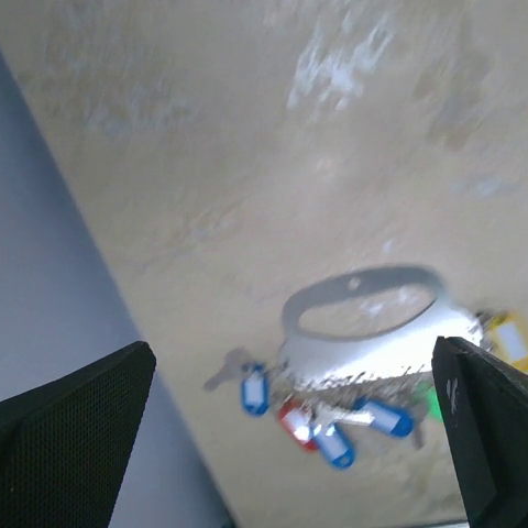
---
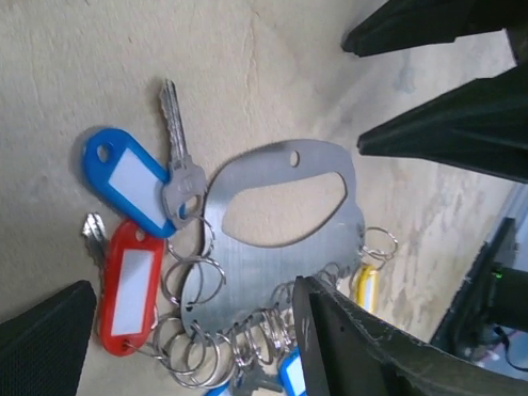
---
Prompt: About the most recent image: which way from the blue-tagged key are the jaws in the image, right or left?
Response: right

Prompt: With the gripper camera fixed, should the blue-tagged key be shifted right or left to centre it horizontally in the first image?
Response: left

